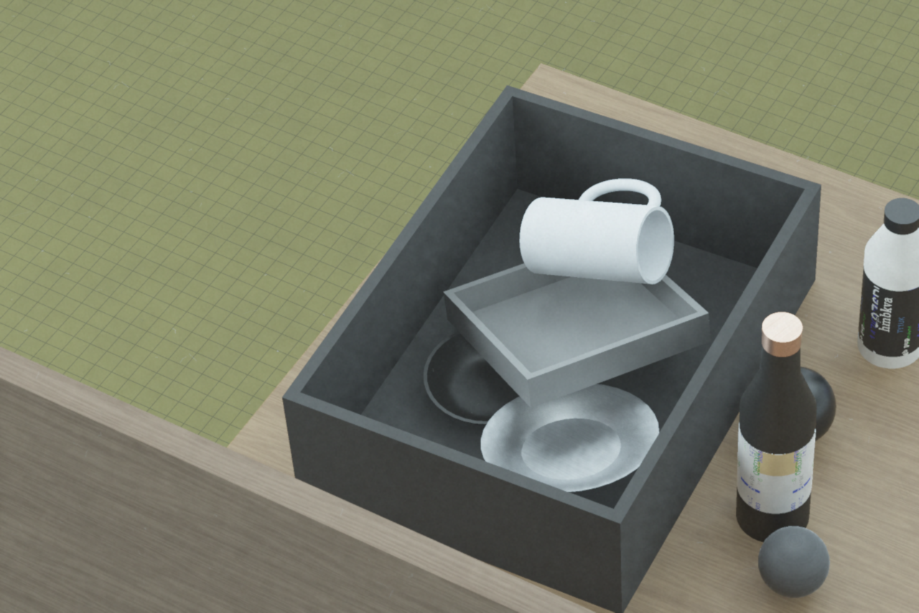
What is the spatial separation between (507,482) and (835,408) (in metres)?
0.310

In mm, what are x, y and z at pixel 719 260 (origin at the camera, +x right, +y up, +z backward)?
(231, 41, -2390)

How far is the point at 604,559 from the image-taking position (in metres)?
2.097

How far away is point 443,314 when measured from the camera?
7.757 feet

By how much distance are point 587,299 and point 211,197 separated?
109.3 cm

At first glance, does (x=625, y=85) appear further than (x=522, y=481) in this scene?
Yes

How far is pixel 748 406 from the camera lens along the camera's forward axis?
2.085 metres

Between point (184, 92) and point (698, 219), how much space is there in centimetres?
124.4

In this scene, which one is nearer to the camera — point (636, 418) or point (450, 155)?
point (636, 418)

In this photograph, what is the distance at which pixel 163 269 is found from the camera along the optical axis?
3254 millimetres

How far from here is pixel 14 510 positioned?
67.68 inches

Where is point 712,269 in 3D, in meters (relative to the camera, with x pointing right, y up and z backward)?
(0.225, 0.033, -2.383)

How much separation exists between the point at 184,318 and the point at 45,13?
23.67 inches

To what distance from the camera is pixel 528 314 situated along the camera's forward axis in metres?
2.322

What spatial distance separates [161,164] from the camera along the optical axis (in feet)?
11.076

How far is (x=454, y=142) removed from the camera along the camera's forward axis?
337.4 cm

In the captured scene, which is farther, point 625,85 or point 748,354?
point 625,85
